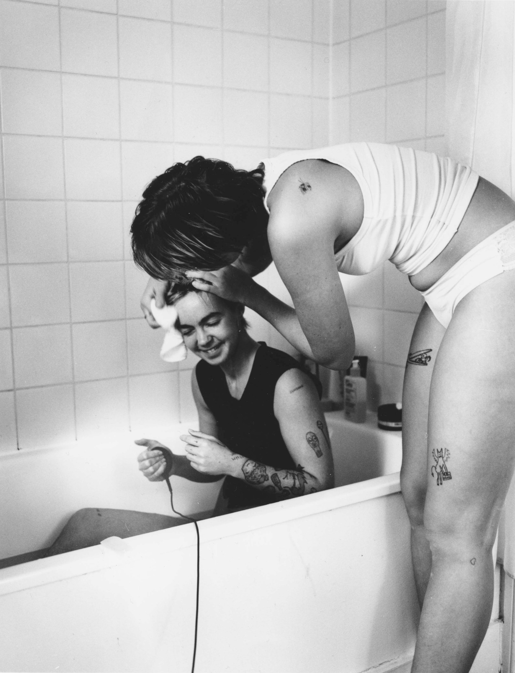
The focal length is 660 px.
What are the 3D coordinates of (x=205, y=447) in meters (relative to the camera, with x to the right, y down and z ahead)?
(-0.10, 0.21, 1.23)

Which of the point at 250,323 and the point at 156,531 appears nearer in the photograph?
the point at 156,531

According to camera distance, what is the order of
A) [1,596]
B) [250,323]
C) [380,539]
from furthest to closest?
[250,323] → [380,539] → [1,596]

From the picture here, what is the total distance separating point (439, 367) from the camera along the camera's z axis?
1053 mm

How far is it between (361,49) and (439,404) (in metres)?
1.27

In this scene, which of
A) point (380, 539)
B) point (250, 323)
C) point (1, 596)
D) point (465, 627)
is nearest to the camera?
point (1, 596)

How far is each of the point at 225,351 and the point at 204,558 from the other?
0.51 metres

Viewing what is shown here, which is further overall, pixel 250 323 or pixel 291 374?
pixel 250 323

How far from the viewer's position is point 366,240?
41.8 inches

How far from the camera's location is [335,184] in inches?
39.0

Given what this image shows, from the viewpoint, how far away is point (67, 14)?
159 centimetres

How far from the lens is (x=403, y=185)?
1049 mm

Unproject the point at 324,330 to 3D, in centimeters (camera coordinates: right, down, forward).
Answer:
(11, -1, 106)

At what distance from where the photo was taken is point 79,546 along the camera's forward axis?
1.43 metres

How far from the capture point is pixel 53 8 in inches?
61.7

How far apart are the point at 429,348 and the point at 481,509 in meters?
0.32

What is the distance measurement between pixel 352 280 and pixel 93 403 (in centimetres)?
85

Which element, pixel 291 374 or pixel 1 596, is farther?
pixel 291 374

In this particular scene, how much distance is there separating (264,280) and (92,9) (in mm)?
841

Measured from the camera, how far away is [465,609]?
1043mm

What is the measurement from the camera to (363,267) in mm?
1106

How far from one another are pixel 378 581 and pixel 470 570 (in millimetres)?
289

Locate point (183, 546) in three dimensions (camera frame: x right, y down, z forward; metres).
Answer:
(-0.12, 0.33, 1.04)
